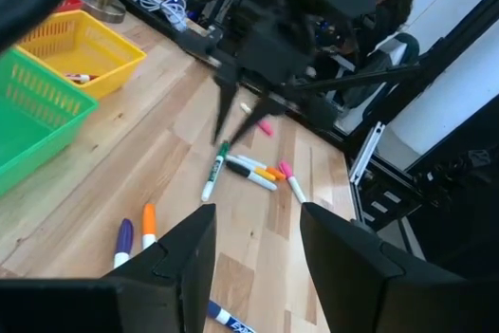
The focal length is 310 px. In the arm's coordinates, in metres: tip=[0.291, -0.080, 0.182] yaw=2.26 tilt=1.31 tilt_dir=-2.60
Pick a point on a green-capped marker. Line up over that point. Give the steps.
Green-capped marker: pixel (215, 170)
Spot straight below the gripper: below the image
Offset right in the image: about 0.057 m
Offset up in the image: about 0.258 m
Image right, in the arm's axes = (cos(yaw), sin(yaw)) = (cos(2.26), sin(2.26)) = (-0.636, 0.772)
Image up, in the arm's axes = (-sin(yaw), cos(yaw)) = (-0.772, -0.636)
Move = offset right * image right + offset up * image up = 0.057 * (-0.636, 0.772) + 0.258 * (-0.772, -0.636) = (-0.235, -0.120) m
New position = tip + move = (0.291, -0.080) + (-0.235, -0.120) = (0.056, -0.200) m
Distance to move = sqrt((-0.235)^2 + (-0.120)^2) = 0.264 m
Lined up already (within 0.02 m)? 0.264 >= 0.02, so no
